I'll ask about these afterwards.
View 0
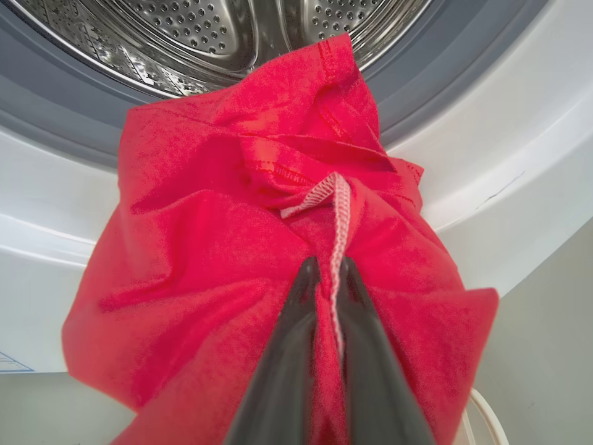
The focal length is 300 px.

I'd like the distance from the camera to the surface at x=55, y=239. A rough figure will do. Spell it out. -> Twenty-two centimetres.
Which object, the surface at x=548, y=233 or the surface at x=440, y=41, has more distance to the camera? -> The surface at x=548, y=233.
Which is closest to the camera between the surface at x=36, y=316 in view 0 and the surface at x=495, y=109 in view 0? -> The surface at x=495, y=109 in view 0.
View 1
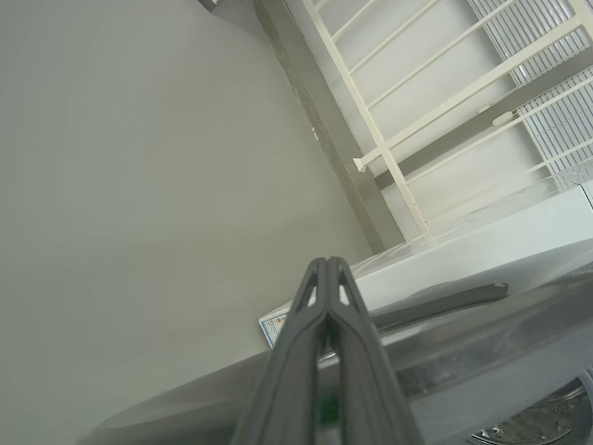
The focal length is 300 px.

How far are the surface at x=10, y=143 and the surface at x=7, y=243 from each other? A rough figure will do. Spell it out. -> Nineteen centimetres.
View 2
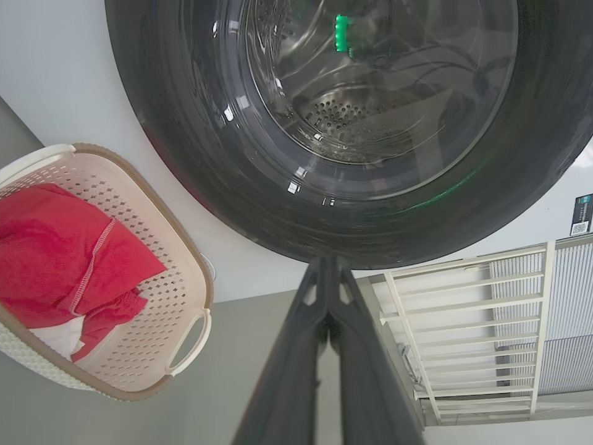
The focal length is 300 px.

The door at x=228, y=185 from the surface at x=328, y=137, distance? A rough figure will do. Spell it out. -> Fourteen centimetres.
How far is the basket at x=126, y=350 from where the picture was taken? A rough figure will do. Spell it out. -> Forty-six centimetres.
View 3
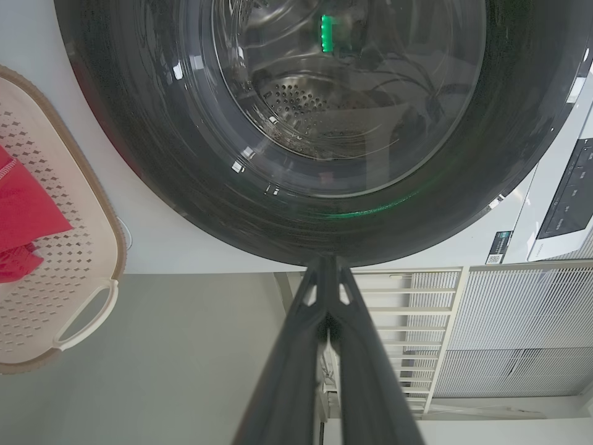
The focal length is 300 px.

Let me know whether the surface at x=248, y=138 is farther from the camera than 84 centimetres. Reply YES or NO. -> NO.
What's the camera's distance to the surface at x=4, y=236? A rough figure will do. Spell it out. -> Thirty-four centimetres.
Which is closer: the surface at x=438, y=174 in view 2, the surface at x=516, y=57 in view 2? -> The surface at x=516, y=57 in view 2.
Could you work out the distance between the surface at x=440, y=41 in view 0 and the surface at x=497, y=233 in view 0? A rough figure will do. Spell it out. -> Sixteen centimetres.
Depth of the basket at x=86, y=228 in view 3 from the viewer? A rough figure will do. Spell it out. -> Forty-five centimetres.
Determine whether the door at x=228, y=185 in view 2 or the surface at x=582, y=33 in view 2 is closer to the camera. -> The surface at x=582, y=33 in view 2.
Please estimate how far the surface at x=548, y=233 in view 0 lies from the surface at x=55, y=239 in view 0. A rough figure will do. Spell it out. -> Thirty-eight centimetres.
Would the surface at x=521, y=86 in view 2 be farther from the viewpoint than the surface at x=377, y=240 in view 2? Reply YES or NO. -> NO.
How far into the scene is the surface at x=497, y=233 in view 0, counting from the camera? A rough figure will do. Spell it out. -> Twenty-three centimetres.
